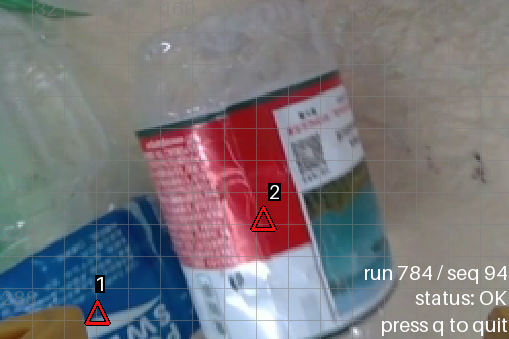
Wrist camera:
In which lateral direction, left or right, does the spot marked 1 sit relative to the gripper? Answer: left
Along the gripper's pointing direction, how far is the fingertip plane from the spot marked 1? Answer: approximately 5.1 cm
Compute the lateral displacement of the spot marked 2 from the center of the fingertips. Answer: left 0.6 cm
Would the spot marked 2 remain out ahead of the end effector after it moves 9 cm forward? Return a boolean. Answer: false
